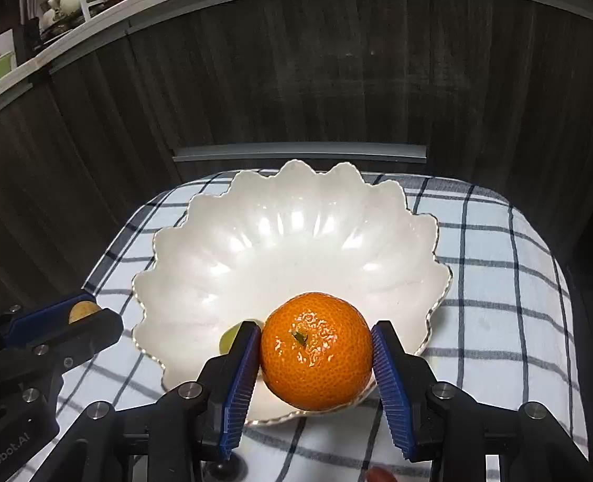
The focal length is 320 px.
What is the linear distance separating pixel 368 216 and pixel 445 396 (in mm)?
279

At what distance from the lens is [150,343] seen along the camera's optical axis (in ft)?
0.804

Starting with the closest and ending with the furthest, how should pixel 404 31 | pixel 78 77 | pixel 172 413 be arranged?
pixel 172 413 → pixel 404 31 → pixel 78 77

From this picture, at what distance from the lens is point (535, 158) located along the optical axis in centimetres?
49.1

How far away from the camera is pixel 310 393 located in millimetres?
104

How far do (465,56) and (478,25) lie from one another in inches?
2.45

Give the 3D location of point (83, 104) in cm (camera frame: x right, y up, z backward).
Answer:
(-57.8, 36.4, -67.5)

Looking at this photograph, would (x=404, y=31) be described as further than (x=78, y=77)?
No

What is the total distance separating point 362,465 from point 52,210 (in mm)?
971

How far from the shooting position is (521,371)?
0.698 feet

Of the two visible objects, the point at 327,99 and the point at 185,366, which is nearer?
the point at 185,366

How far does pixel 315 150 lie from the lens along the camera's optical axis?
2.055 ft

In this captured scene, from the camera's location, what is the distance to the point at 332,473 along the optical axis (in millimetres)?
199

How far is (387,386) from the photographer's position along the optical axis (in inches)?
3.50

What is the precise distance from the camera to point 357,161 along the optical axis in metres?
0.618

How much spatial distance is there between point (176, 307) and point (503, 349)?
1.028 ft

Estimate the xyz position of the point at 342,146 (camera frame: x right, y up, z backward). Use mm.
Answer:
(89, 186, -612)

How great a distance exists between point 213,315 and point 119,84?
24.75 inches

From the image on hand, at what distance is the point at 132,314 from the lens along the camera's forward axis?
33.9 centimetres

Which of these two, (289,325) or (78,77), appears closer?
(289,325)

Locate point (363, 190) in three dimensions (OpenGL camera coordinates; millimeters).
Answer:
(71, 55, -341)

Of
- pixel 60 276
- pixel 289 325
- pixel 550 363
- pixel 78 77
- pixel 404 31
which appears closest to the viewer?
pixel 289 325

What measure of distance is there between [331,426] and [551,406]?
19.1 centimetres
